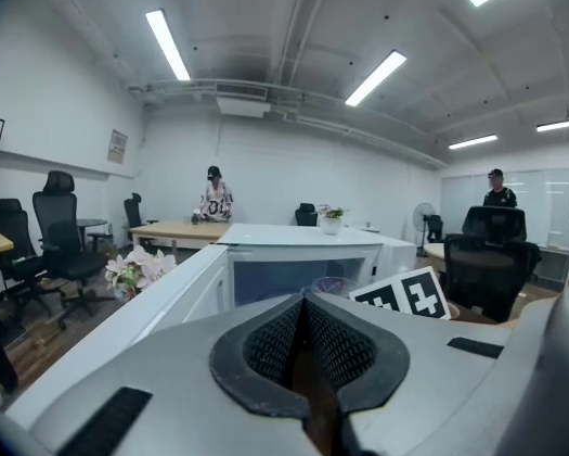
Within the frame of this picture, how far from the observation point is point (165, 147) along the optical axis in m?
3.057

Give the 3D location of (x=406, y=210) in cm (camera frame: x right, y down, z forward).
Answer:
(359.6, -47.8, 406.3)

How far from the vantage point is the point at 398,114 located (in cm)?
314.1

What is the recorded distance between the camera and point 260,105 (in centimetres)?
263.0

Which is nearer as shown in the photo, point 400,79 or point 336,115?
point 400,79

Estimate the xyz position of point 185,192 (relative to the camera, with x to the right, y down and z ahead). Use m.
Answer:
(-2.182, -0.741, 3.306)

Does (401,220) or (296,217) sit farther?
(401,220)

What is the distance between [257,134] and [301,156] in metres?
1.127

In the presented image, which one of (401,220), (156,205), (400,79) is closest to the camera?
(400,79)

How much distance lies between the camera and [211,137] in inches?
124.96

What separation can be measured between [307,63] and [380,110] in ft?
7.636

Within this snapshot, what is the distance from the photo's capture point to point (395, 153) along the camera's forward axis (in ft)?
12.323

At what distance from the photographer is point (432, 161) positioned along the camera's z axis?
3530 mm

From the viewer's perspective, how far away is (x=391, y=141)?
314.1 centimetres

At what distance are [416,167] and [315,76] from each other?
12.972 ft

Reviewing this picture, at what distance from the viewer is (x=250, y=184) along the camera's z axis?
11.360 feet

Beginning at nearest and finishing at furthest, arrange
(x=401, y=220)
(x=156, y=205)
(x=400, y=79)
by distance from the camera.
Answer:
(x=400, y=79) < (x=156, y=205) < (x=401, y=220)

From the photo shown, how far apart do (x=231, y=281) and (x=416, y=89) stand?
4.487 m

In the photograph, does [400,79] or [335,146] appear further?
[335,146]

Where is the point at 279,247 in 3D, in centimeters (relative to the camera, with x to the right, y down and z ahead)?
(-1.0, 3.6, 31.3)

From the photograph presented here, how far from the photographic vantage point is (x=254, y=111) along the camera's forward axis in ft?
9.311

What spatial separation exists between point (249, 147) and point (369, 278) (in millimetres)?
3628

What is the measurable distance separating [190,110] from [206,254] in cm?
438.0
